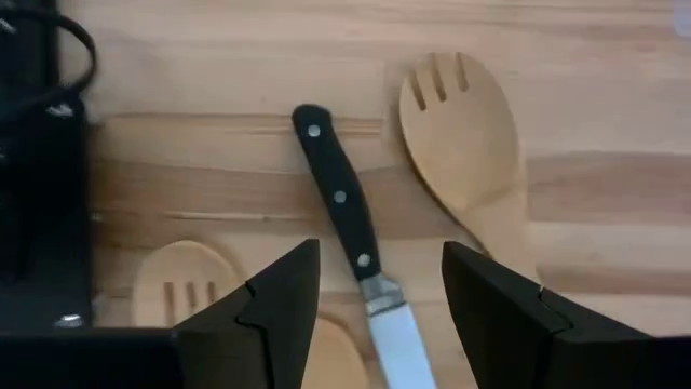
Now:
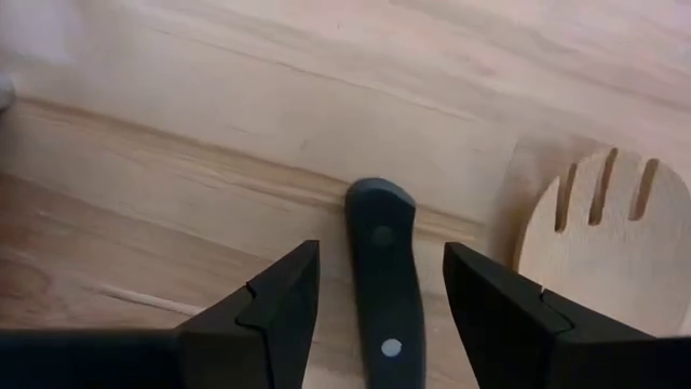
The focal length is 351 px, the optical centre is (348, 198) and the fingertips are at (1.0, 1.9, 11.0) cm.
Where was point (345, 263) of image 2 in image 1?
[304, 164]
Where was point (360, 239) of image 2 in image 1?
[305, 140]
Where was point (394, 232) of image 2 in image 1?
[321, 128]
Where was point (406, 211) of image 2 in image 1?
[325, 115]
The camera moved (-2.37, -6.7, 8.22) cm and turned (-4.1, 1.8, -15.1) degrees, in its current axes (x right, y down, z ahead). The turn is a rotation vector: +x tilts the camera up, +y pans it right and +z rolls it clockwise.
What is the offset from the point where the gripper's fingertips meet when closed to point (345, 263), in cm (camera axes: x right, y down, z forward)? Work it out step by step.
Same point in image 1: (304, 164)
Lens distortion: small
Corrected for the turn = (304, 164) rotated by (4.1, -1.8, 15.1) degrees = (306, 127)
Shift in y = 127 - 263 = -136 px
Pixels from centre = 127 - 198 = -71 px
Depth = (focal length * move down - pixels from centre * move ahead) / shift = (351 * (-6.7) - (-71) * 8.22) / (-136) = (-2351.7 - (-583.62)) / (-136) = -1768.08 / (-136) = 13.0 cm
Right of the camera = (x - centre x) * depth / focal length = (345 - 348) * 13.0 / 351 = -0.1 cm
Down from the camera = (y - centre y) * depth / focal length = (263 - 198) * 13.0 / 351 = 2.4 cm
From the fingertips = (right, down, depth) - fingertips = (-0.1, 2.4, 13.0) - (1.0, 1.9, 11.0) = (-1.1, 0.5, 2.0) cm
Between the fingers? no
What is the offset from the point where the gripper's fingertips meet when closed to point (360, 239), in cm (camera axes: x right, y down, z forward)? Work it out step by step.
Same point in image 1: (305, 140)
Lens distortion: small
Corrected for the turn = (305, 140) rotated by (4.1, -1.8, 15.1) degrees = (313, 103)
Shift in y = 103 - 239 = -136 px
Pixels from centre = 103 - 198 = -95 px
Depth = (focal length * move down - pixels from centre * move ahead) / shift = (351 * (-6.7) - (-95) * 8.22) / (-136) = (-2351.7 - (-780.9)) / (-136) = -1570.8 / (-136) = 11.5 cm
Right of the camera = (x - centre x) * depth / focal length = (360 - 348) * 11.5 / 351 = 0.4 cm
Down from the camera = (y - centre y) * depth / focal length = (239 - 198) * 11.5 / 351 = 1.3 cm
From the fingertips = (right, down, depth) - fingertips = (0.4, 1.3, 11.5) - (1.0, 1.9, 11.0) = (-0.6, -0.6, 0.5) cm
Between the fingers? maybe
